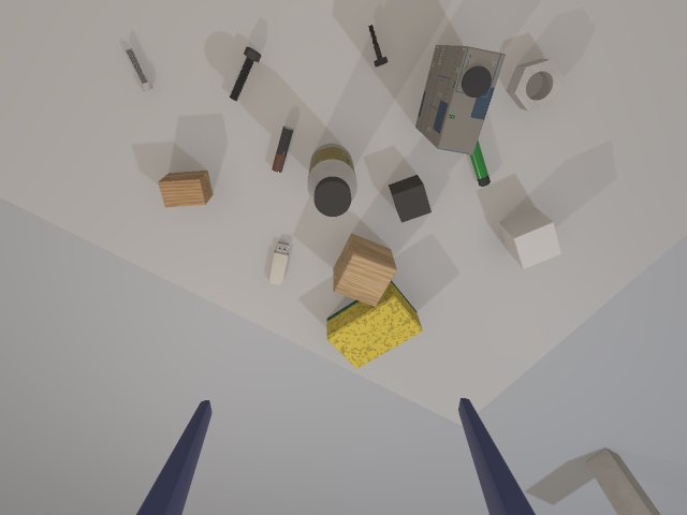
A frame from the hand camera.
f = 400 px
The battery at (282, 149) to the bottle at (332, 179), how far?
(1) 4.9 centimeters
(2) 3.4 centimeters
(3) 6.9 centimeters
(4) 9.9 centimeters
(4)

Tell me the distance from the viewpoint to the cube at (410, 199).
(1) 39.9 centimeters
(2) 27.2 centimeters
(1)

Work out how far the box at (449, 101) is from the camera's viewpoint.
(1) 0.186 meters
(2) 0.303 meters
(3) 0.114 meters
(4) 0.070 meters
(2)

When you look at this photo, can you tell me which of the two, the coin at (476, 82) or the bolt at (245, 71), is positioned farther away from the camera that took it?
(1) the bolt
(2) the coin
(1)

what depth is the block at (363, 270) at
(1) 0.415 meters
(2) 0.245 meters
(1)

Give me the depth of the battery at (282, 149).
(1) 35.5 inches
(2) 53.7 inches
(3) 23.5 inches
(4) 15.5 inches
(4)

